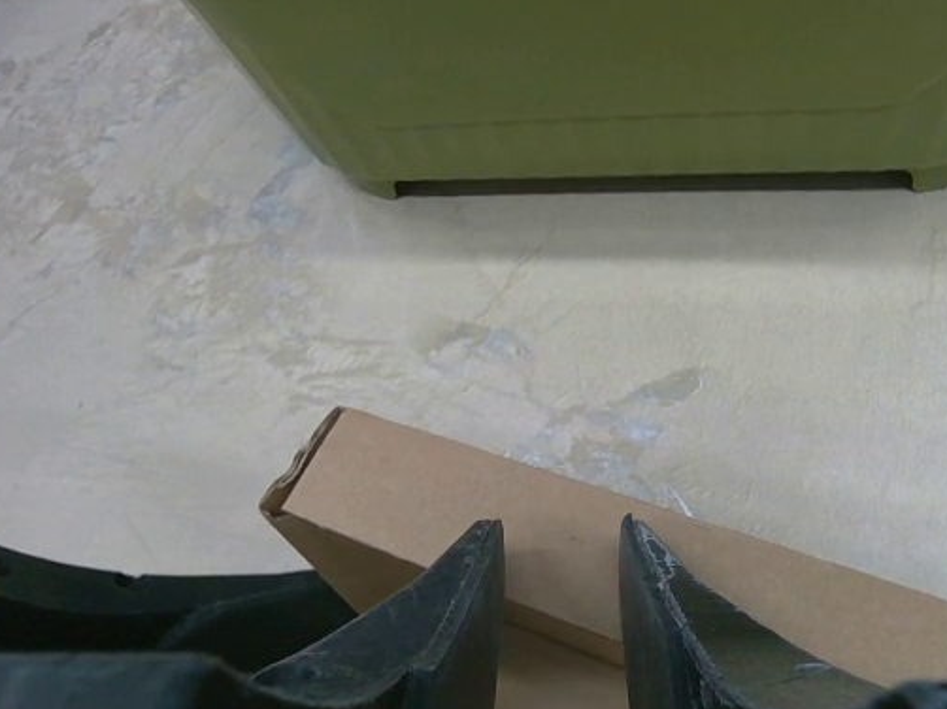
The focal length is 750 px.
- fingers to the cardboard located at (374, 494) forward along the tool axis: 0.6 inches
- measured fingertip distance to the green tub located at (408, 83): 8.2 inches
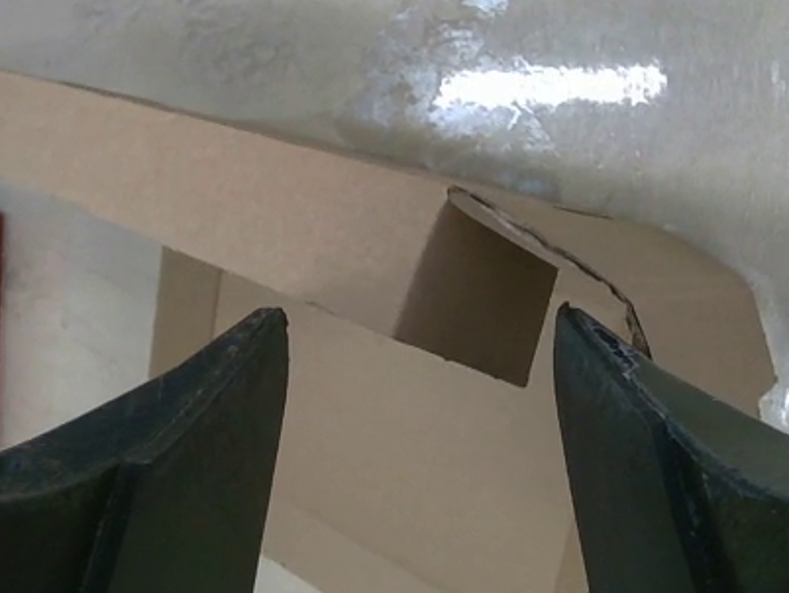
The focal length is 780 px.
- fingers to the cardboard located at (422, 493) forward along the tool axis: 1.4 inches
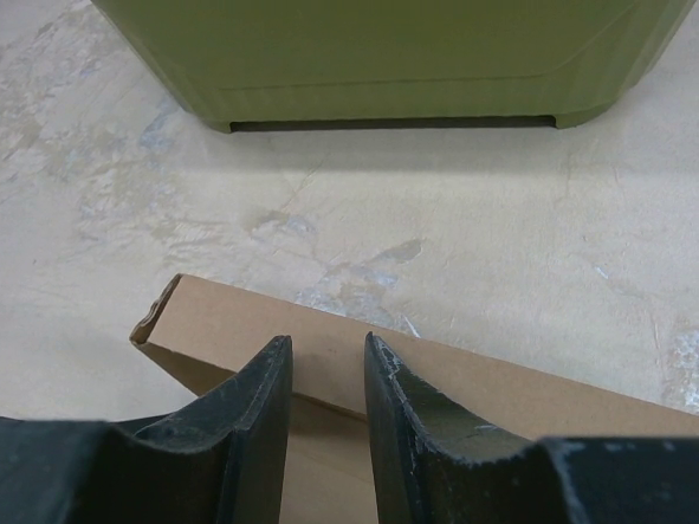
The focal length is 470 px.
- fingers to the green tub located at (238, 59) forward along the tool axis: 7.8 inches
